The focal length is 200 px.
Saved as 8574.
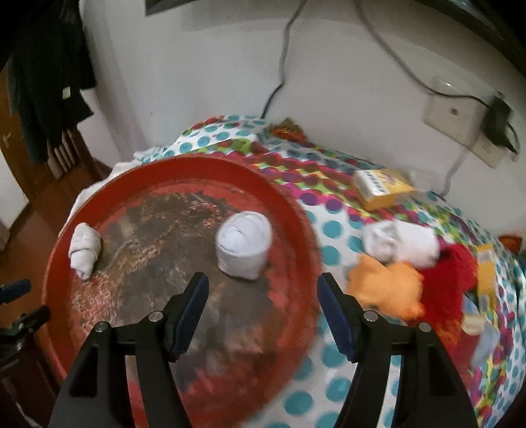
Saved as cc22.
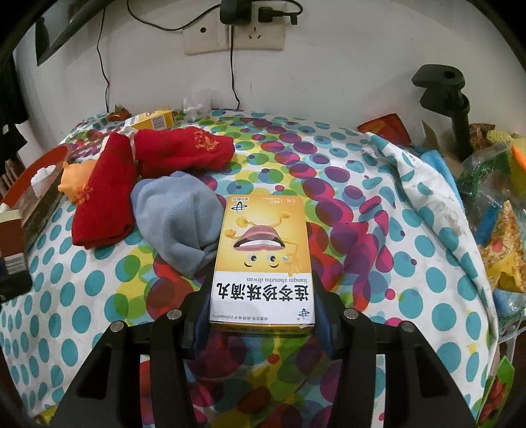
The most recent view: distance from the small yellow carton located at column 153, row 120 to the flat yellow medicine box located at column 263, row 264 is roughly 11.6 inches
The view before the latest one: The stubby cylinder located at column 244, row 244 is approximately 1.8 inches in width.
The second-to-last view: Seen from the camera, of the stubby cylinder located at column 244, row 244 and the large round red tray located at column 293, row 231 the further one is the large round red tray.
